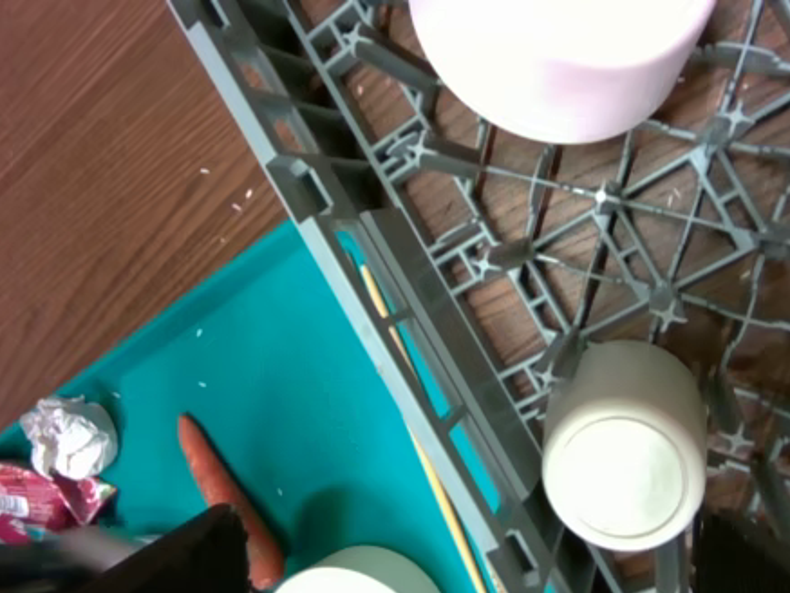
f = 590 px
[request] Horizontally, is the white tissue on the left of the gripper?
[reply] yes
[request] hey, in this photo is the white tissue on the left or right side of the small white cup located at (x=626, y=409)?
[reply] left
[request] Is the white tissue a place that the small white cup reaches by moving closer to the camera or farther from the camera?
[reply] farther
